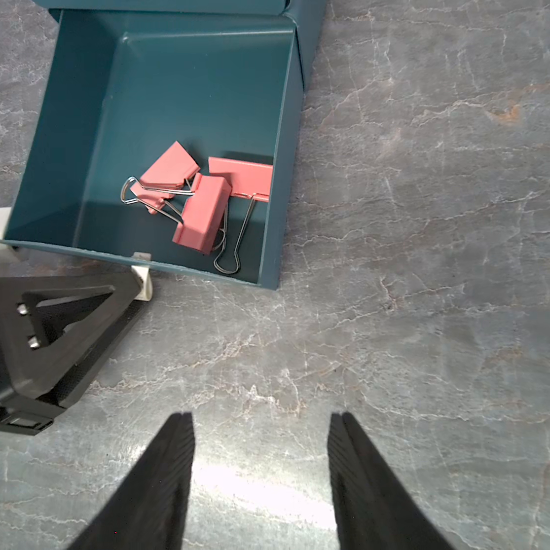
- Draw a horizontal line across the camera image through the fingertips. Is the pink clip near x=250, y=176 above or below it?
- above
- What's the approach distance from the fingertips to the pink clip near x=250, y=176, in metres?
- 0.180 metres
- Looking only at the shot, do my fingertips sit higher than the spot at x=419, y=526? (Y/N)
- Y
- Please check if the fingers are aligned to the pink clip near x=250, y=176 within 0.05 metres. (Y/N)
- Y
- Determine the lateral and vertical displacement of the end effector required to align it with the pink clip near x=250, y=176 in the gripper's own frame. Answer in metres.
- left 0.007 metres, then up 0.021 metres
